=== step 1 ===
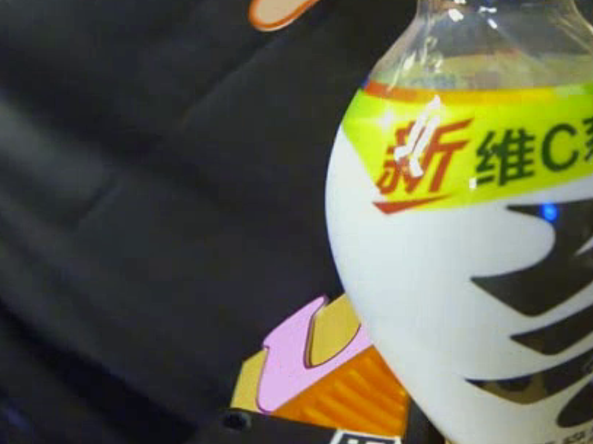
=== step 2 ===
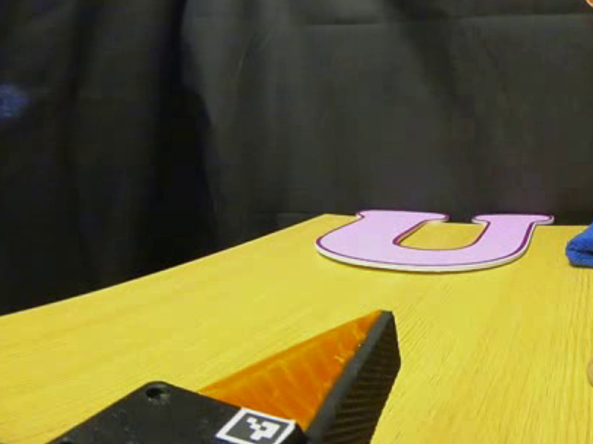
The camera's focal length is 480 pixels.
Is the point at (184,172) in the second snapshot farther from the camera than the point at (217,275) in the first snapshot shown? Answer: Yes.
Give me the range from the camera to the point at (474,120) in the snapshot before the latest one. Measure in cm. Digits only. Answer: 6.1
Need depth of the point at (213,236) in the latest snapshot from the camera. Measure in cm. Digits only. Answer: 97.9
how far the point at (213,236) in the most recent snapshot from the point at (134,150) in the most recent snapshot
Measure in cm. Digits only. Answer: 25.0
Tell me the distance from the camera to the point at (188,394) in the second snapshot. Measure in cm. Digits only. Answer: 10.9
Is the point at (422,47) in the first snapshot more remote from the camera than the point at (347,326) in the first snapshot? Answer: No.
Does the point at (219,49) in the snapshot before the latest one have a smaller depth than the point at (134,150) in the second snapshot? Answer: Yes.
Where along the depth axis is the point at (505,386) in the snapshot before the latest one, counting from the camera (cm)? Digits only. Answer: 7.6
